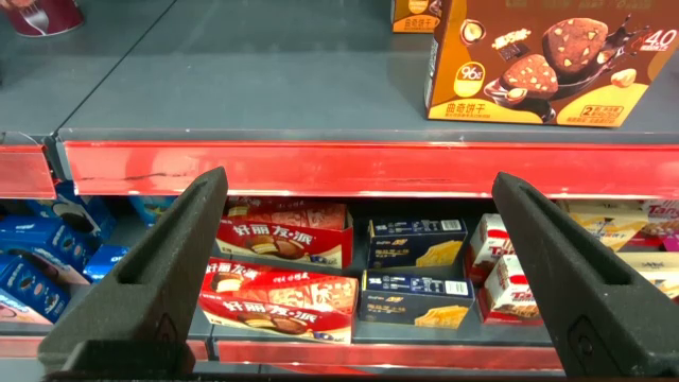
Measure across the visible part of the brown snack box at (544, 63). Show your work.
Actual span ≈ 14.2 cm
Endpoints: (430, 63), (663, 63)
Span in pixels = 663 - 430 = 233 px
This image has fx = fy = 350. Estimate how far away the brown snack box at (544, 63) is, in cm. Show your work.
Distance from the camera = focal length · actual span / span in pixels = 350 · 14.2 / 233 = 21.3 cm
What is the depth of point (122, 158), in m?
0.26
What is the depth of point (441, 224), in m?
0.59
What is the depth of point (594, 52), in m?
0.21
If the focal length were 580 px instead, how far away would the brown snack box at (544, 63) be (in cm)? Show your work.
Distance from the camera = focal length · actual span / span in pixels = 580 · 14.2 / 233 = 35.3 cm
